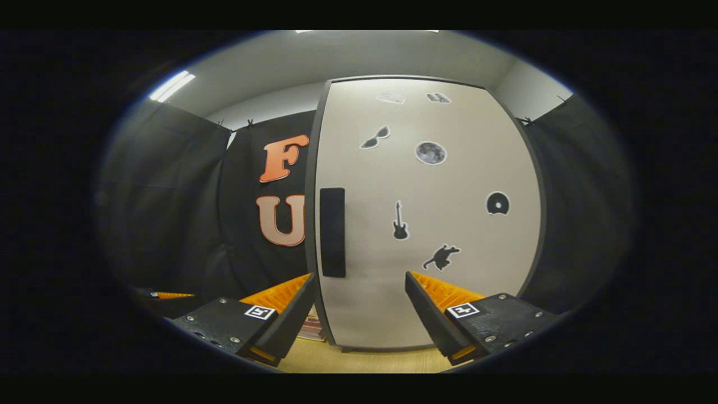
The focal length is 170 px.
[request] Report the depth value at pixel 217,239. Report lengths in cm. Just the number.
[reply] 67.9
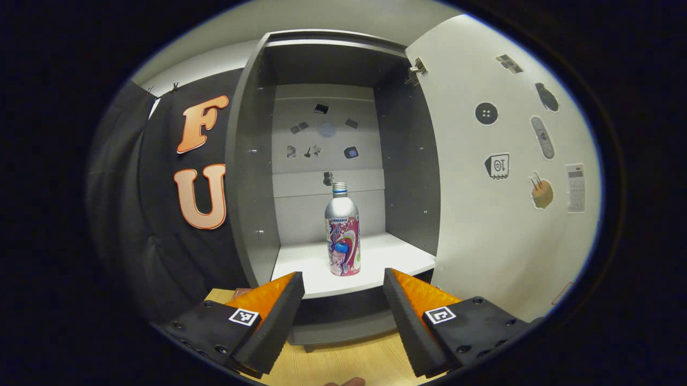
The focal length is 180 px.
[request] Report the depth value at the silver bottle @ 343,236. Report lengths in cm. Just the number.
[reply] 29.8
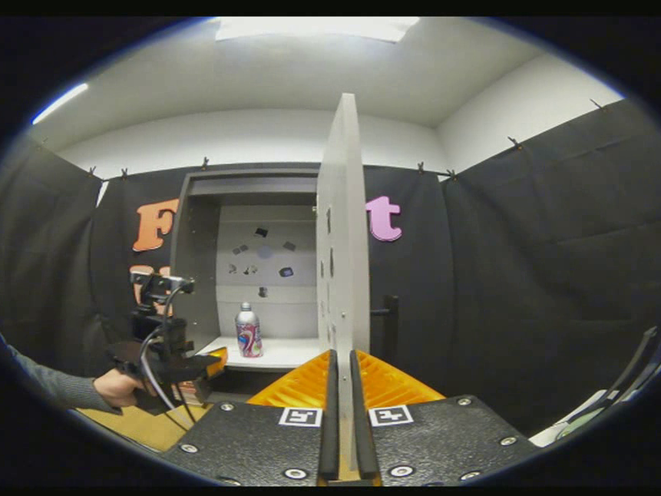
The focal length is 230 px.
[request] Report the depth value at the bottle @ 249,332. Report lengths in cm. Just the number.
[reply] 59.4
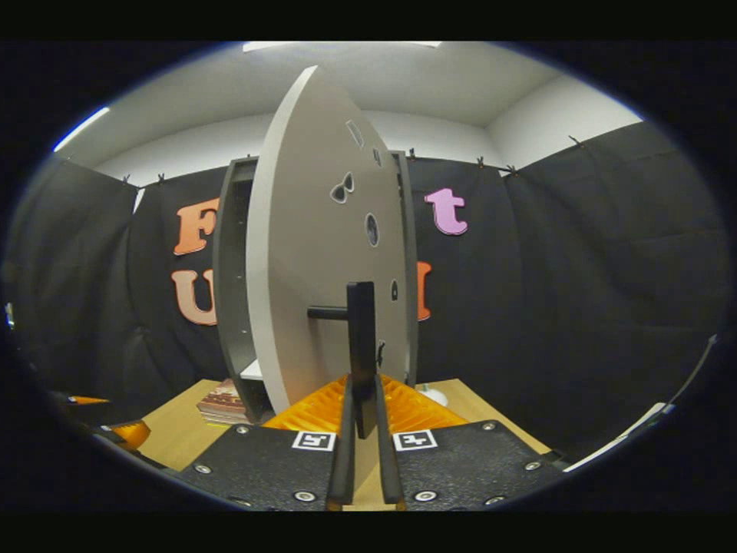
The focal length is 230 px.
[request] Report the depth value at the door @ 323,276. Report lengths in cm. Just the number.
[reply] 16.4
